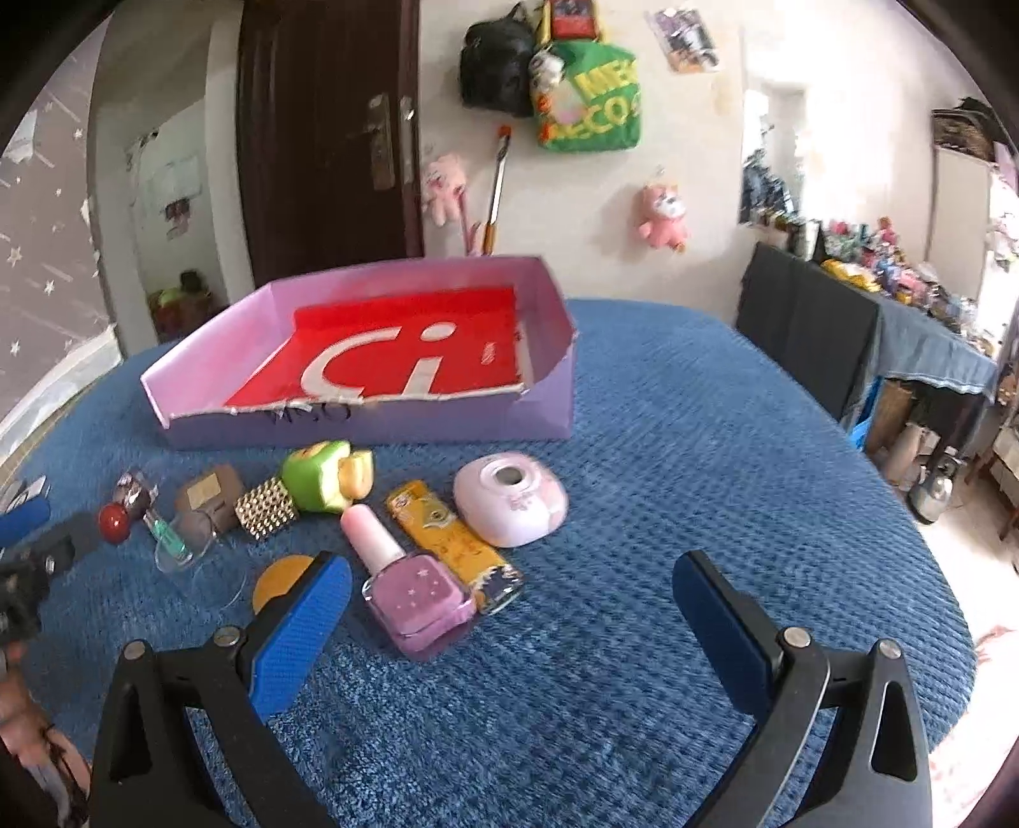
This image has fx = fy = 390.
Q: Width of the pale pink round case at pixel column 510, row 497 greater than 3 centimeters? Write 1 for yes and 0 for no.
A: 1
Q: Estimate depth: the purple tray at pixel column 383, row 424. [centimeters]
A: about 22.0 centimeters
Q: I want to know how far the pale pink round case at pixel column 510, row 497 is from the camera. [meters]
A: about 0.167 meters
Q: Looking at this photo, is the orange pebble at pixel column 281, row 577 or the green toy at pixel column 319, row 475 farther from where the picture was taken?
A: the green toy
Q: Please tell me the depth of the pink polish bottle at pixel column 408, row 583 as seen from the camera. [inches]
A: about 5.4 inches
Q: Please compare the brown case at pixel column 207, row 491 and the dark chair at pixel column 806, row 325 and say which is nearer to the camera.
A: the brown case
